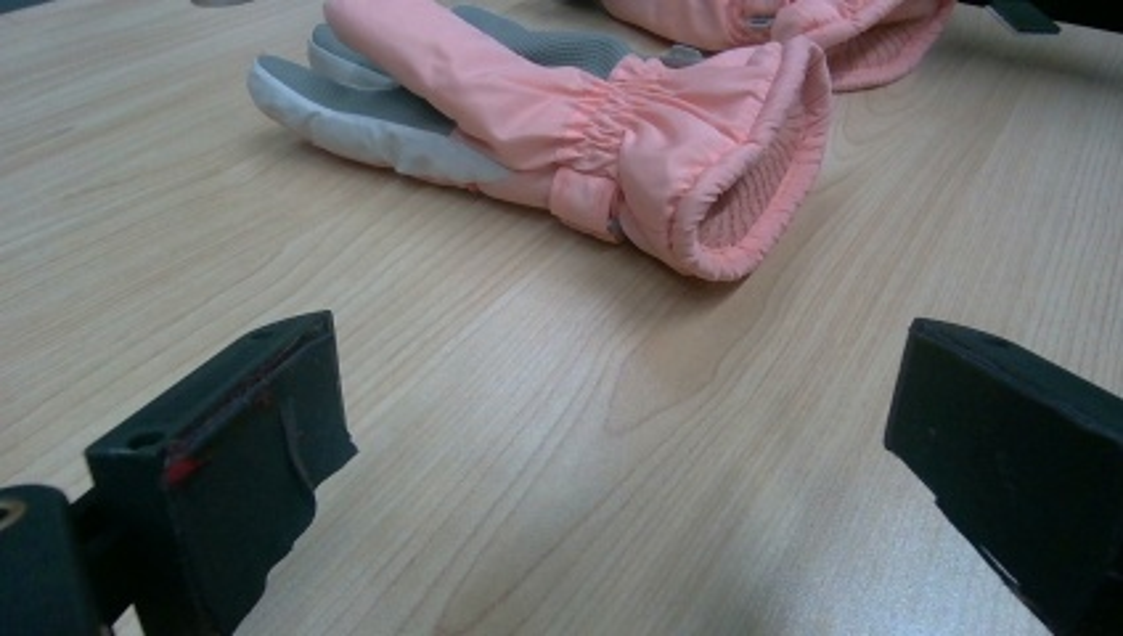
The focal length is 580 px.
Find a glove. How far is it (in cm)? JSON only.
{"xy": [666, 155], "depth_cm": 15.7}
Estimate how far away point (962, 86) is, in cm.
26.9
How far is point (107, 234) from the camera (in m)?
0.204
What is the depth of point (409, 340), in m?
0.167
